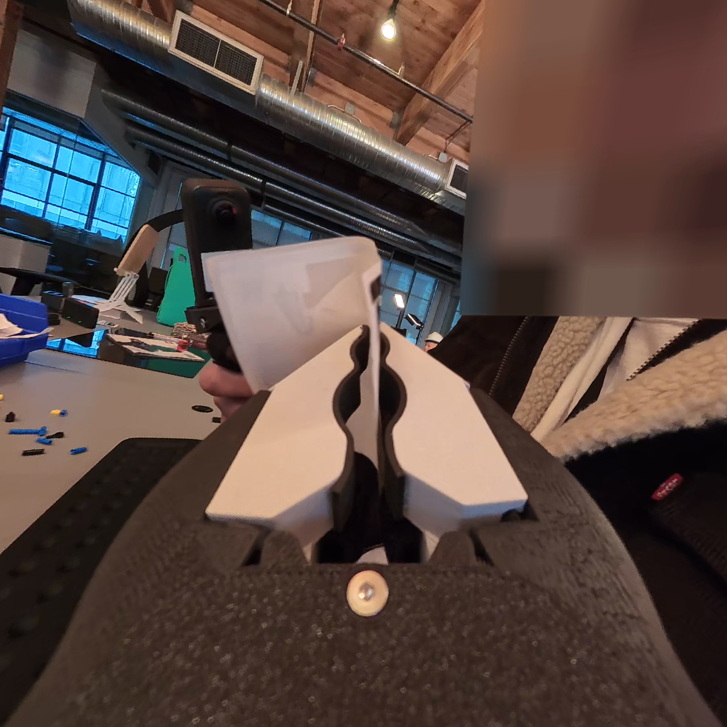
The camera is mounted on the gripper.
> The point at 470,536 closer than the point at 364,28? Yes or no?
yes
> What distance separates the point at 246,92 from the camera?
~9.9 feet
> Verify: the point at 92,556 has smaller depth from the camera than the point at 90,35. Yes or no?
yes
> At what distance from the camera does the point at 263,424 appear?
~0.3 feet
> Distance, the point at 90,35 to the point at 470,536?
~14.8 feet
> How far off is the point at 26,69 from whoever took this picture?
~13.1 feet
